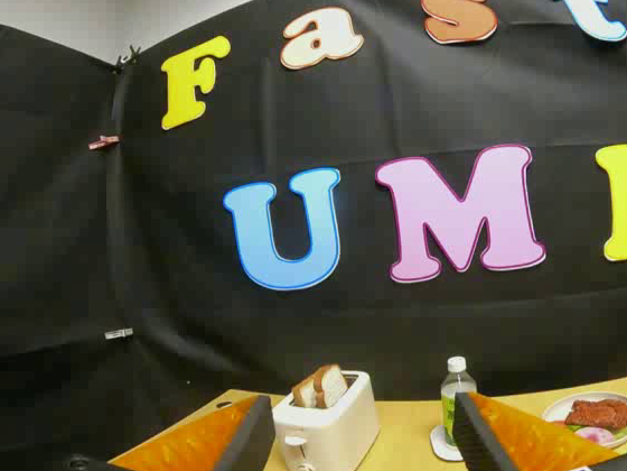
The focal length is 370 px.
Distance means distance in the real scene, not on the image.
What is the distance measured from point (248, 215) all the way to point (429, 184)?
1.555ft

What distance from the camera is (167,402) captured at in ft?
3.550

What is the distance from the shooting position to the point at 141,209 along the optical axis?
1131 mm

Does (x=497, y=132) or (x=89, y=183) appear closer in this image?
(x=497, y=132)

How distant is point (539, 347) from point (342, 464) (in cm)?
54.0

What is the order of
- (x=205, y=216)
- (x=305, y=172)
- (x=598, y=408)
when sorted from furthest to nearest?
(x=205, y=216), (x=305, y=172), (x=598, y=408)

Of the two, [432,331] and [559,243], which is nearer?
[559,243]

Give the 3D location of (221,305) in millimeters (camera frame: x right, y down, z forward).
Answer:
(-269, 225, 1015)

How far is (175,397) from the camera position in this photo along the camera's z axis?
1.091m

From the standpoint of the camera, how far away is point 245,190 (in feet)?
3.177

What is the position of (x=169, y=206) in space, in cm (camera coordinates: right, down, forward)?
(-44.9, -10.4, 107.9)

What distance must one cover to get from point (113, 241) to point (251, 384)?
2.297 ft

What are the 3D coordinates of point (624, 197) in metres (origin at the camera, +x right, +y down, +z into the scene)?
(0.694, -0.111, 0.609)

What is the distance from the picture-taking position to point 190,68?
1064 mm

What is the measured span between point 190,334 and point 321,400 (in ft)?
2.121

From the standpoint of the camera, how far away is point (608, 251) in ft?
2.064

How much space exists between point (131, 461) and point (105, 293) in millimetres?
1192

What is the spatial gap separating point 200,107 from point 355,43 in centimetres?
50.5

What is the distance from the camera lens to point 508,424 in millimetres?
98

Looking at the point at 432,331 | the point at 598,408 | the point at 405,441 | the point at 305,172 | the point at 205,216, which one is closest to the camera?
the point at 598,408

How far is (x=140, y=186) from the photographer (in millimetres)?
1132

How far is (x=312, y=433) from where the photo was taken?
1.601 ft

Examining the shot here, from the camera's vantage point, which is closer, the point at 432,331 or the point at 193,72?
the point at 432,331
